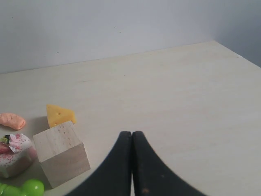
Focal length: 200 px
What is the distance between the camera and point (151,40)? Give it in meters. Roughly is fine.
That's 0.68 m.
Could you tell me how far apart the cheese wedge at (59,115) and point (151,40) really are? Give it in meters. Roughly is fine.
Roughly 0.42 m in a straight line.
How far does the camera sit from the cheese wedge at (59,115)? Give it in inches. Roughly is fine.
It's roughly 15 in from the lens.
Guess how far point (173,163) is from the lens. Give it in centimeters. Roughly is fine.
It's about 32 cm away.
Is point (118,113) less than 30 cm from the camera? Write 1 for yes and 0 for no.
0
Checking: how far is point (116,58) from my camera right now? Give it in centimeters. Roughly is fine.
It's roughly 68 cm from the lens.
